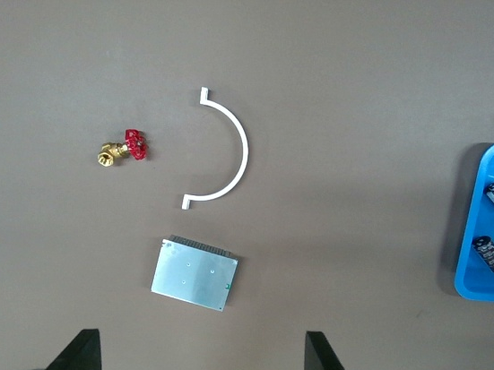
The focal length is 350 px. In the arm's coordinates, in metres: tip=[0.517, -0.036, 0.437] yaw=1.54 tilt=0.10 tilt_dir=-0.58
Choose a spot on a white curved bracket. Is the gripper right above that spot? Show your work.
White curved bracket: at (188, 197)
Going straight down, the gripper lands at: (231, 210)
Gap right in the image ~ -0.071 m
Gap up in the image ~ 0.025 m
Image right, in the arm's axes = (cos(yaw), sin(yaw)) = (cos(1.54), sin(1.54)) = (0.031, 1.000)
Image up, in the arm's axes = (-sin(yaw), cos(yaw)) = (-1.000, 0.031)
Move = gap right * image right + gap up * image up = -0.071 * (0.031, 1.000) + 0.025 * (-1.000, 0.031) = (-0.027, -0.070) m
New position = tip + move = (0.517, -0.036) + (-0.027, -0.070) = (0.490, -0.106) m
Length of the move = sqrt((-0.027)**2 + (-0.070)**2) = 0.075 m
Lined up (within 0.02 m)? 0.075 >= 0.02, so no
